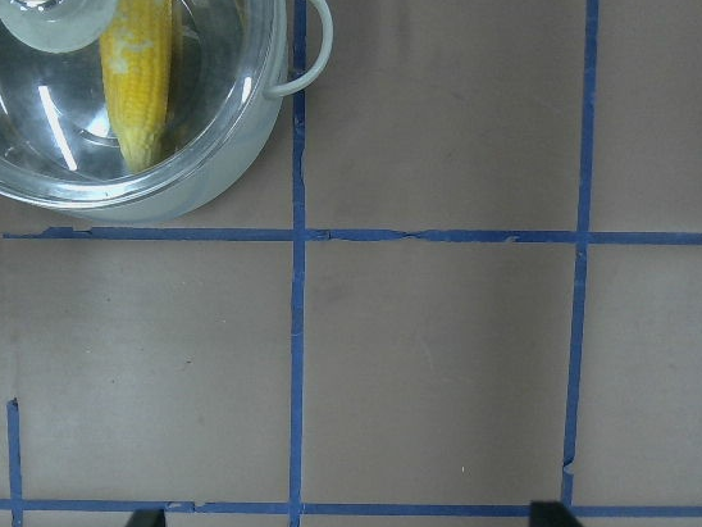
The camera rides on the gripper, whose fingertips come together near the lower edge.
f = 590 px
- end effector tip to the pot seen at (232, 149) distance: 0.287 m
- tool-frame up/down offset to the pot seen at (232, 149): up by 0.138 m
